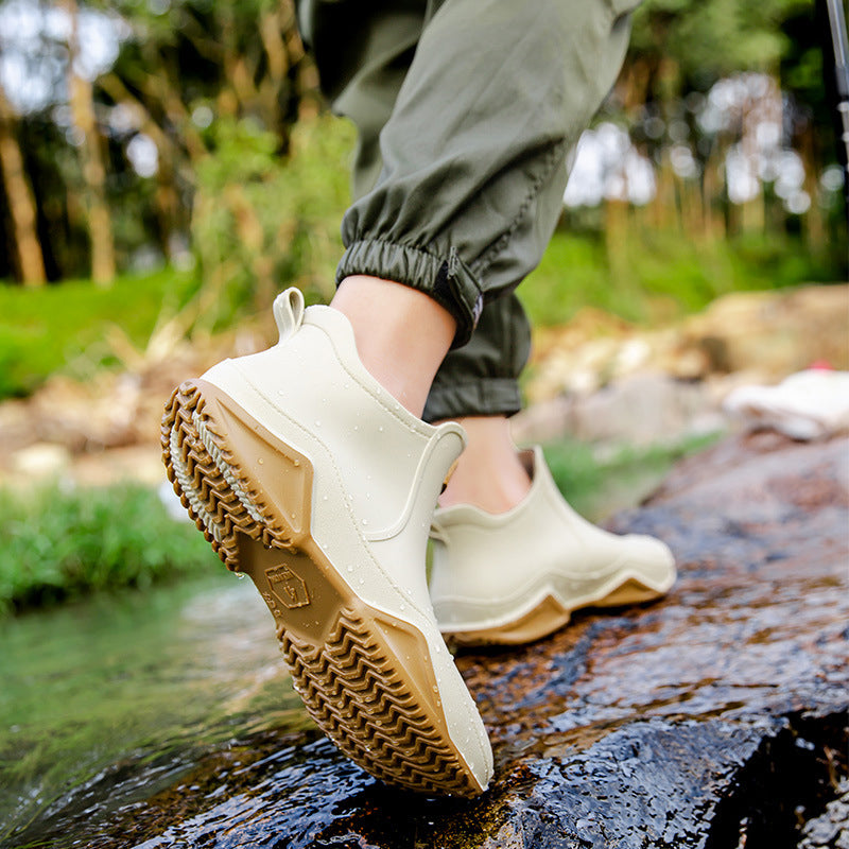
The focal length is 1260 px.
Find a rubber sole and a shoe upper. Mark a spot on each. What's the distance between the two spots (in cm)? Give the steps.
Rubber sole: pixel (311, 593), depth: about 61.3 cm
Shoe upper: pixel (359, 481), depth: about 65.3 cm
Gap across the image: about 5.7 cm
Depth gap = 65.3 - 61.3 = 4.0 cm
Distance = sqrt(gap across the image^2 + depth gap^2) = sqrt(5.7^2 + 4.0^2) = 7.0 cm
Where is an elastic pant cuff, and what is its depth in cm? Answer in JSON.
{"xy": [420, 277], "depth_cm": 66.6}
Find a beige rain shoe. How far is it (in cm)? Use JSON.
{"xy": [332, 539], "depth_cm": 62.3}
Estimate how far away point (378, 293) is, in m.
0.675
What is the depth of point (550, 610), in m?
0.828
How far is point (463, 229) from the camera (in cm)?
67.4
